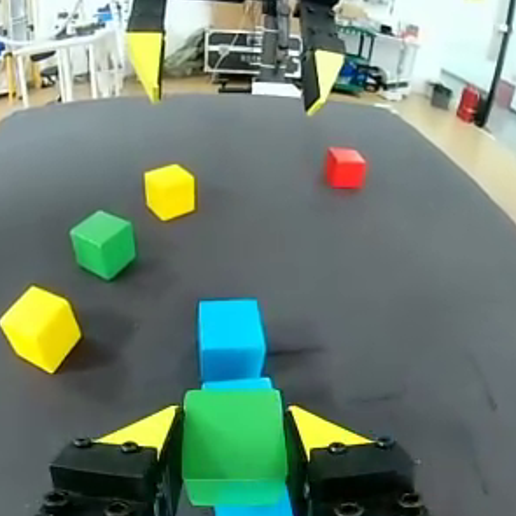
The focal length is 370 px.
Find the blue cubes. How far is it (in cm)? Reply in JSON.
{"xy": [231, 336], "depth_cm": 17.1}
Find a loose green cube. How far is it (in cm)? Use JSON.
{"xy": [105, 242], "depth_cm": 21.6}
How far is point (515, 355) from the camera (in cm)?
20.4
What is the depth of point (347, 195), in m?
0.336
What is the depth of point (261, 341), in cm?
17.0
